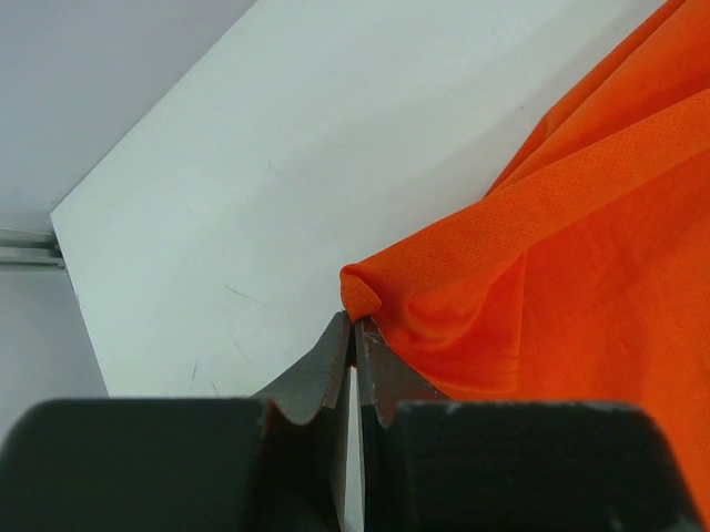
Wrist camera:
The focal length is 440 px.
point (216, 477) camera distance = 3 centimetres
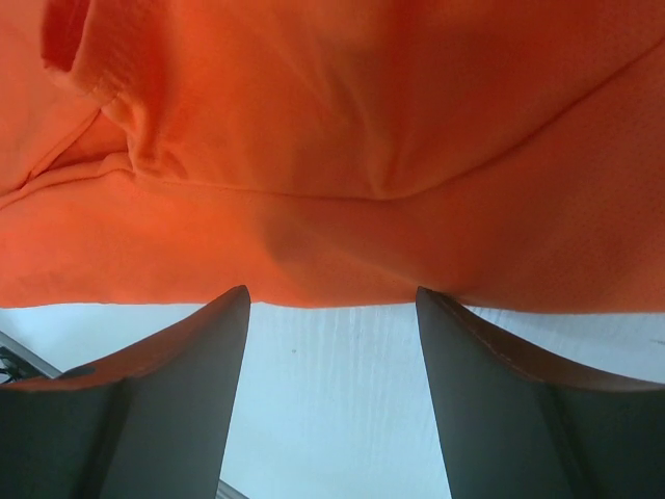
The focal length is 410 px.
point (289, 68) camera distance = 12 centimetres
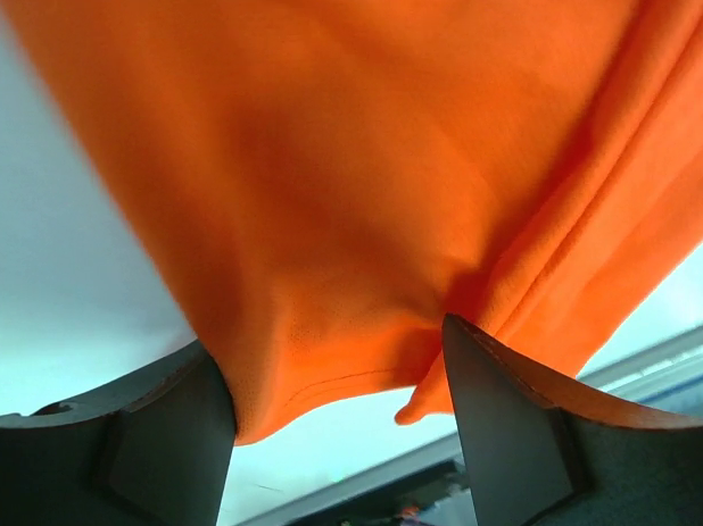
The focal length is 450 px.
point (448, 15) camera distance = 9 centimetres
